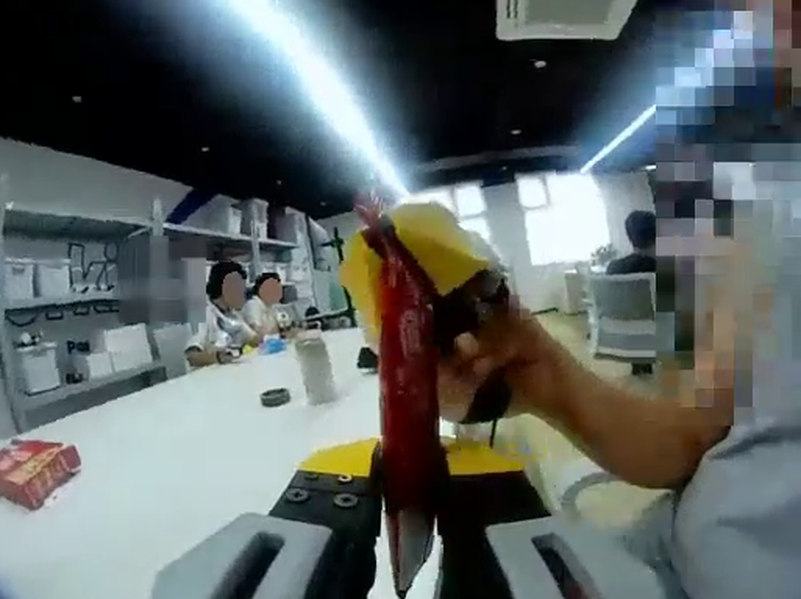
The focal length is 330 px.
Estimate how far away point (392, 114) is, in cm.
293.9
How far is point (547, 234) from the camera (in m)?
5.05
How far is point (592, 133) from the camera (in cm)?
364.4
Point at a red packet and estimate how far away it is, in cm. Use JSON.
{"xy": [408, 354], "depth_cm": 8.8}
